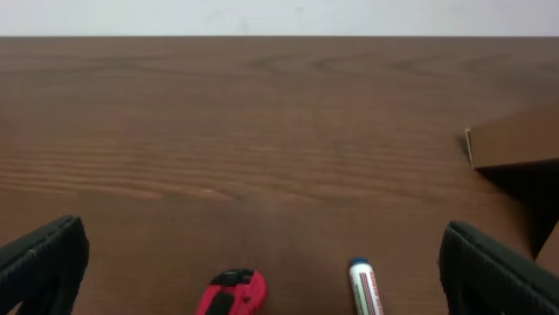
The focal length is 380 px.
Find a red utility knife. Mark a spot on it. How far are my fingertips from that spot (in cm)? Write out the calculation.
Where the fingertips would meet: pixel (256, 239), depth ≈ 9.5 cm
Red utility knife: pixel (235, 295), depth ≈ 24.1 cm
Forward = object depth − fingertip depth = 24.1 − 9.5 = 14.6 cm
Right of the fingertips ≈ -1.5 cm
Down from the fingertips ≈ 8.7 cm
Distance = √(forward² + right² + down²) = √(14.6² + (-1.5)² + 8.7²) = 17.1 cm
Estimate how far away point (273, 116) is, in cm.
42.5
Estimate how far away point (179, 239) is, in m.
0.291
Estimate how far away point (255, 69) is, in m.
0.516
